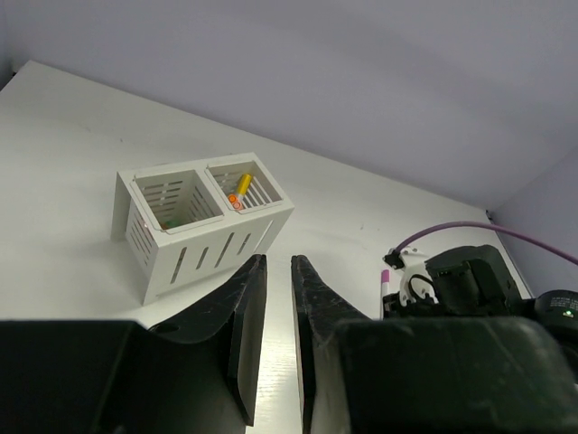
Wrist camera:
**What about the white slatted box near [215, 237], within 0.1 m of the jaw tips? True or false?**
false

